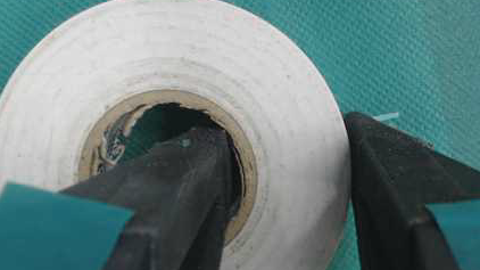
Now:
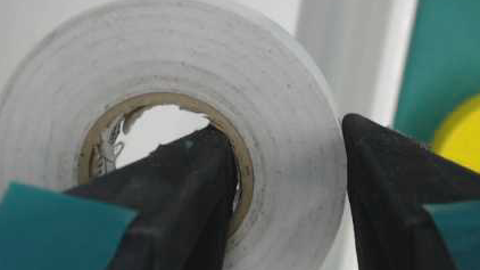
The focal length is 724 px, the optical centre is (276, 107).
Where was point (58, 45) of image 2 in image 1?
moved
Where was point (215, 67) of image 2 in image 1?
moved
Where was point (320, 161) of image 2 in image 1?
moved
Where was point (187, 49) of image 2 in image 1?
moved
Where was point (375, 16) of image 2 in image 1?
out of view
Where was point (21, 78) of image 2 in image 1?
moved
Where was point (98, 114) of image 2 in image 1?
moved
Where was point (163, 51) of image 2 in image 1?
moved
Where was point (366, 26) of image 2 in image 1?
out of view
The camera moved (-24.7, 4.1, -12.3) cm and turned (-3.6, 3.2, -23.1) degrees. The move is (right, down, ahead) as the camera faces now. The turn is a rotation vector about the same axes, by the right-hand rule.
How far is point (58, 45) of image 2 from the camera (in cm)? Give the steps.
In image 1: it moved, so can't triangulate
Depth ≈ 13.9 cm
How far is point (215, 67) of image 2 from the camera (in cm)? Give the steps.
In image 1: it moved, so can't triangulate
Depth ≈ 14.0 cm
